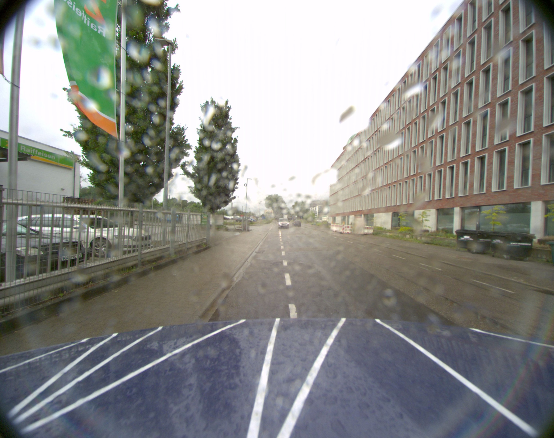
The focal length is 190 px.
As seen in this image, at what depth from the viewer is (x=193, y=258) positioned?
7.34m

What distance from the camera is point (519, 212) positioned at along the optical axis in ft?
54.6

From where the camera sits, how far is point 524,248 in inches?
350

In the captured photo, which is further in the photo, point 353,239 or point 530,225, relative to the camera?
point 353,239

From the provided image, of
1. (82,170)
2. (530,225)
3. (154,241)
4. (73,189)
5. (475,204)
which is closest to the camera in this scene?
(154,241)

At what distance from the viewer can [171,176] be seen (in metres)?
10.4

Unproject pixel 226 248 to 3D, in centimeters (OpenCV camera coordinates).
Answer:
(-271, 146, 1031)

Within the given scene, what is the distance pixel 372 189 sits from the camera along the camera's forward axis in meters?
35.5

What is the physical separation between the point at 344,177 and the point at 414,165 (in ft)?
103

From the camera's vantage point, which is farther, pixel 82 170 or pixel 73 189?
pixel 73 189

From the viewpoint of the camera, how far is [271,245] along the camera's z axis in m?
13.0

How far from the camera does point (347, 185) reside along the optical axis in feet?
167

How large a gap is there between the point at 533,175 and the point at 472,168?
4281mm

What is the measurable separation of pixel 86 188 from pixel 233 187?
13.7 m

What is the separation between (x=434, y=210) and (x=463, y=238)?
996 cm

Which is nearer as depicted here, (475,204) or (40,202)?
(475,204)

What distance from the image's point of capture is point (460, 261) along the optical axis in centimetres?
971

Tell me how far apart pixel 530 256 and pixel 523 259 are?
246 mm

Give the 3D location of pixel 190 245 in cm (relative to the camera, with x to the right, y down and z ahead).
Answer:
(-358, 100, 796)

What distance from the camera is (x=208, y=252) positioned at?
8923mm

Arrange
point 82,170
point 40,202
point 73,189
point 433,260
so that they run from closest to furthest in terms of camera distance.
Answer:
point 82,170 < point 433,260 < point 40,202 < point 73,189

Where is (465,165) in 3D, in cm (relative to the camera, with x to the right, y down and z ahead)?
(1600, -474, 1663)

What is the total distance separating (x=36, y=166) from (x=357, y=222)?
4842cm
